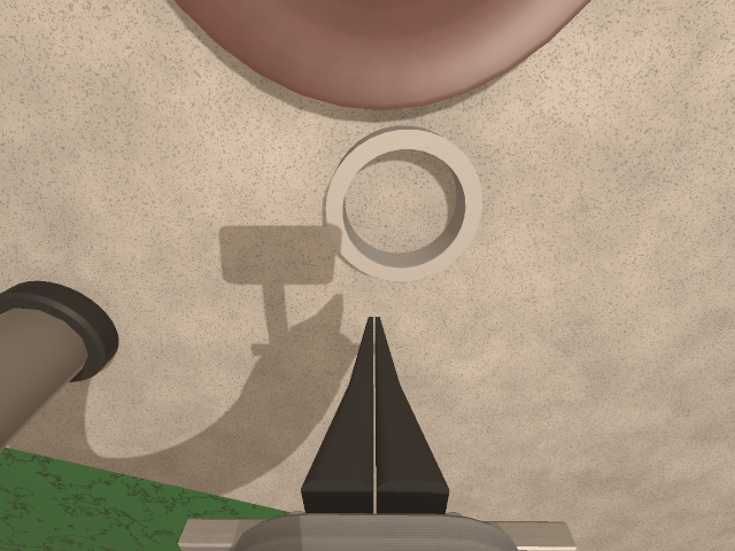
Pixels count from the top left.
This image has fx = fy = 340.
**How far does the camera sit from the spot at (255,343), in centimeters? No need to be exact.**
29 centimeters

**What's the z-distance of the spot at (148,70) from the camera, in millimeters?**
195 millimeters

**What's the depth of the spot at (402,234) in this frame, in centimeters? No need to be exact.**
24 centimeters

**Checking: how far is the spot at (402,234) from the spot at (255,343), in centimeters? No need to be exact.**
16 centimeters

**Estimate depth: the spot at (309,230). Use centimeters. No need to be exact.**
24 centimeters

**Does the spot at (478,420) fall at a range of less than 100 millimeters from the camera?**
nope

